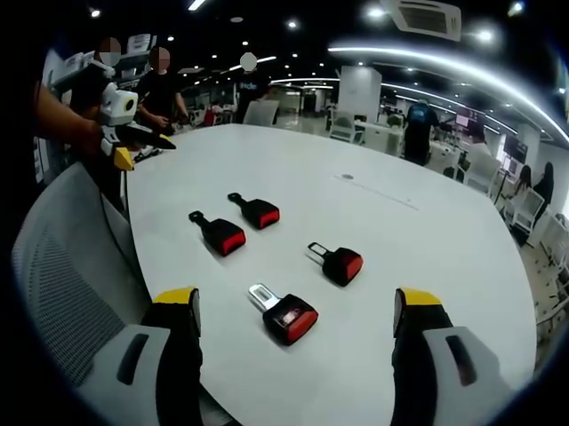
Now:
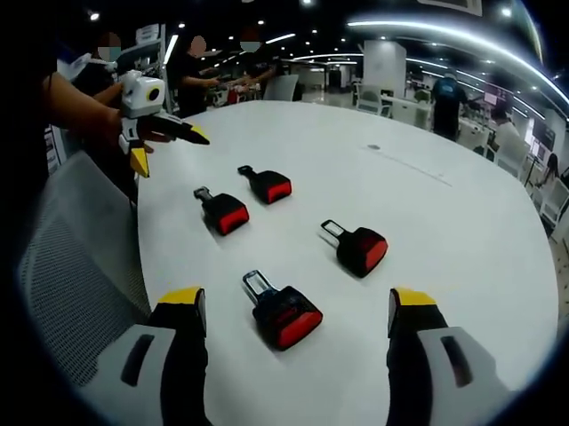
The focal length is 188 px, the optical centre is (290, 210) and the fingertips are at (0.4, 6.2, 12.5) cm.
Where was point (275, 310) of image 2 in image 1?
[281, 312]
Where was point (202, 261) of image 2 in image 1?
[208, 277]
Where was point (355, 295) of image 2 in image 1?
[340, 299]
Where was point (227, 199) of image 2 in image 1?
[225, 224]
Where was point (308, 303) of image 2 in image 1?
[306, 305]
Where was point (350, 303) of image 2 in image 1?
[337, 305]
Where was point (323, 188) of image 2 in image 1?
[305, 215]
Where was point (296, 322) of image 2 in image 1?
[299, 320]
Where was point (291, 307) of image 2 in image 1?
[294, 309]
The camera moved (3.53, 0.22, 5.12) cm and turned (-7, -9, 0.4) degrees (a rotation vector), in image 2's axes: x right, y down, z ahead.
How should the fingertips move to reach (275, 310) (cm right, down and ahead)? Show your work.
Same point in image 1: (281, 312)
Lens distortion: large, but it has little effect on this depth
Without the rotation = (281, 312) rotated by (7, 9, -0.4) degrees = (311, 284)
Parallax in x = 311 - 275 = 36 px
Pixels from centre = 311 - 290 = 21 px
Depth = (focal length * move right - pixels from centre * move ahead) / parallax = (188 * 3.53 - 21 * 5.12) / 36 = (663.64 - 107.52) / 36 = 556.12 / 36 = 15.4 cm
Right of the camera ~ -1.3 cm
Down from the camera ~ 9.1 cm
From the fingertips = (right, down, depth) - fingertips = (-1.3, 9.1, 15.4) - (0.4, 6.2, 12.5) = (-1.7, 2.9, 2.9) cm
Between the fingers? no
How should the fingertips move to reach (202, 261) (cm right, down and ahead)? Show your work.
Same point in image 1: (208, 277)
Lens distortion: large, but it has little effect on this depth
Without the rotation = (208, 277) rotated by (7, 9, -0.4) degrees = (244, 250)
Parallax in x = 244 - 202 = 42 px
Pixels from centre = 244 - 290 = -46 px
Depth = (focal length * move right - pixels from centre * move ahead) / parallax = (188 * 3.53 - (-46) * 5.12) / 42 = (663.64 - (-235.52)) / 42 = 899.16 / 42 = 21.4 cm
Right of the camera ~ -11.2 cm
Down from the camera ~ 6.5 cm
From the fingertips = (right, down, depth) - fingertips = (-11.2, 6.5, 21.4) - (0.4, 6.2, 12.5) = (-11.6, 0.3, 8.9) cm
Between the fingers? no
